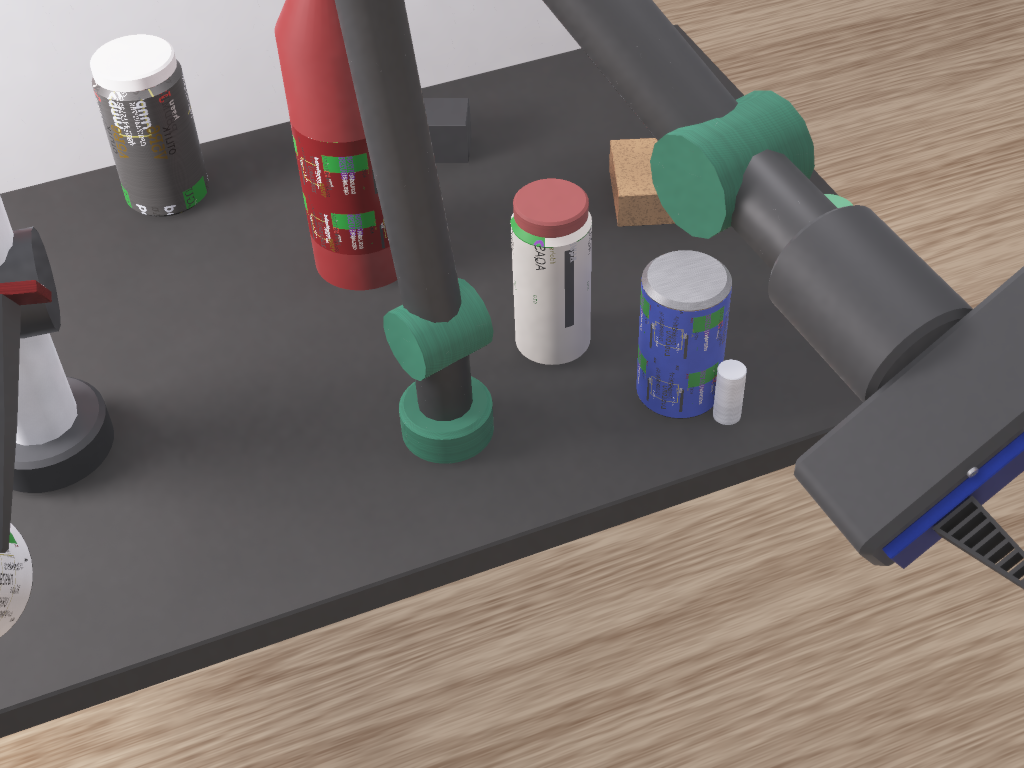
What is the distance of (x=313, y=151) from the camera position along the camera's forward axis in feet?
3.551

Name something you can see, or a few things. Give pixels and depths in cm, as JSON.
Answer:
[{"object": "cylinder", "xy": [729, 392], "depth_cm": 102.9}, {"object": "jar", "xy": [149, 124], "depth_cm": 118.3}]

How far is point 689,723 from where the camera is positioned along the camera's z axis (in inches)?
65.73

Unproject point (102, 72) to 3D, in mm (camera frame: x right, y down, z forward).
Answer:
(-349, -265, 1159)

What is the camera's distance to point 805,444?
104.9 cm

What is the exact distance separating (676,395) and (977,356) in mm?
481

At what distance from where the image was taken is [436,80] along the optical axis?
169.9 cm

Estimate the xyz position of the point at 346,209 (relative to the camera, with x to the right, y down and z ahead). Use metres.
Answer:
(-0.136, -0.143, 1.116)

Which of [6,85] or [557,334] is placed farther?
[6,85]

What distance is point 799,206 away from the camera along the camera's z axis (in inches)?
24.52

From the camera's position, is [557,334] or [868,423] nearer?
[868,423]

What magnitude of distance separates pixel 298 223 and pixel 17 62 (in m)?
0.458

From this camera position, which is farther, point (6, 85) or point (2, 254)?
point (6, 85)

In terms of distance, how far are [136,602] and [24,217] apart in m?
0.477

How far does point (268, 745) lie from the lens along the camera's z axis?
1.667 metres

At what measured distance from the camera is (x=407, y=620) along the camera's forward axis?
178.9 centimetres

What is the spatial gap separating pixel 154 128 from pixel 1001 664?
1212 mm

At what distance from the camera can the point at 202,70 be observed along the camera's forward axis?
156.8 cm
